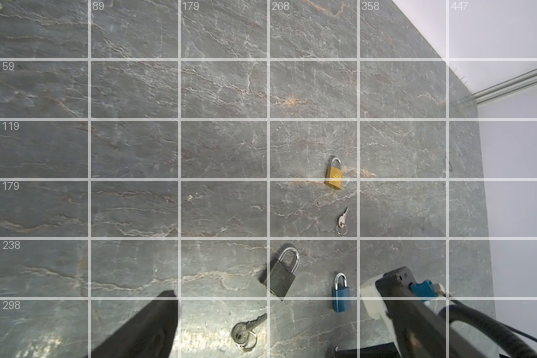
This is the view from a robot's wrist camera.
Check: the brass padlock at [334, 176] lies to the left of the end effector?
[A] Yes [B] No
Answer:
B
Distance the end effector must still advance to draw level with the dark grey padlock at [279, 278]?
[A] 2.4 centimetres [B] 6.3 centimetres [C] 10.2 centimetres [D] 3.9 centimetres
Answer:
C
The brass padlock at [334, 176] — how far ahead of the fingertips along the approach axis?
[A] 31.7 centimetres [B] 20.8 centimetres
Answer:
B
